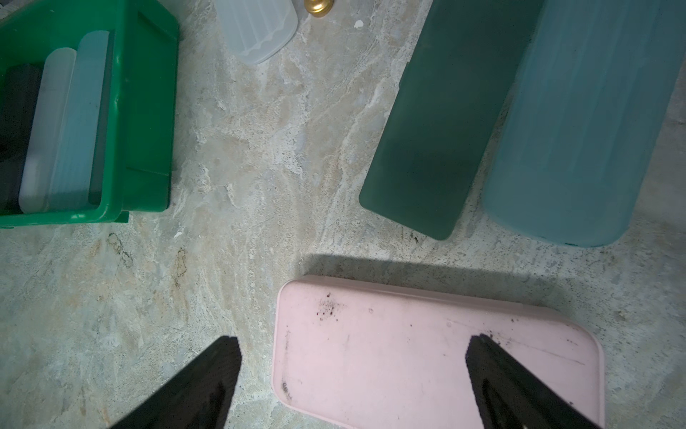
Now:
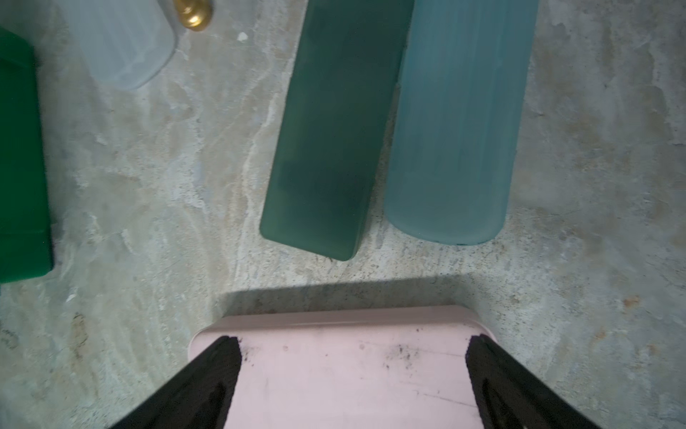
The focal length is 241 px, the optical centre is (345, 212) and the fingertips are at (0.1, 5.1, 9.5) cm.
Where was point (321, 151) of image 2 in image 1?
[429, 134]
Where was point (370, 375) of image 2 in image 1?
[454, 354]
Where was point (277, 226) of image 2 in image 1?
[376, 198]
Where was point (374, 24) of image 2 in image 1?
[502, 17]
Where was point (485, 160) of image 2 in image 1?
[610, 162]
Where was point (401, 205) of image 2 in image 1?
[504, 196]
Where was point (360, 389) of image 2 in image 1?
[441, 364]
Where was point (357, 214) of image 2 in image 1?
[458, 198]
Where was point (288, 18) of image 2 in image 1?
[405, 9]
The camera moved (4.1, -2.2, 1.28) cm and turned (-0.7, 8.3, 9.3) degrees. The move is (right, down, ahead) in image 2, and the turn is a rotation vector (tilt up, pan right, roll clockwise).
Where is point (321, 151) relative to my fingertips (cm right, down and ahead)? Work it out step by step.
Same point in image 1: (429, 134)
Lens distortion: small
Without the rotation = (429, 134) rotated by (0.7, -8.3, -9.3) degrees = (379, 124)
Parallax in x = 379 − 321 = 58 px
Pixels from centre = 379 − 345 = 34 px
Depth = (focal length × move right − pixels from centre × move ahead) ÷ parallax = (241 × 4.1 − 34 × 1.28) ÷ 58 = (988.1 − 43.52) ÷ 58 = 944.58 ÷ 58 = 16.3 cm
Right of the camera ≈ -1.6 cm
Down from the camera ≈ -3.8 cm
From the fingertips = (right, down, depth) − fingertips = (-1.6, -3.8, 16.3) − (0.1, 5.1, 9.5) = (-1.7, -8.9, 6.8) cm
Between the fingers? no
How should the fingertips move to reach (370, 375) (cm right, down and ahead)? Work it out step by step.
Same point in image 1: (454, 354)
Lens distortion: small
Without the rotation = (454, 354) rotated by (0.7, -8.3, -9.3) degrees = (433, 327)
Parallax in x = 433 − 370 = 63 px
Pixels from centre = 433 − 345 = 88 px
Depth = (focal length × move right − pixels from centre × move ahead) ÷ parallax = (241 × 4.1 − 88 × 1.28) ÷ 63 = (988.1 − 112.64) ÷ 63 = 875.46 ÷ 63 = 13.9 cm
Right of the camera ≈ 1.5 cm
Down from the camera ≈ 8.8 cm
From the fingertips = (right, down, depth) − fingertips = (1.5, 8.8, 13.9) − (0.1, 5.1, 9.5) = (1.4, 3.7, 4.4) cm
Between the fingers? no
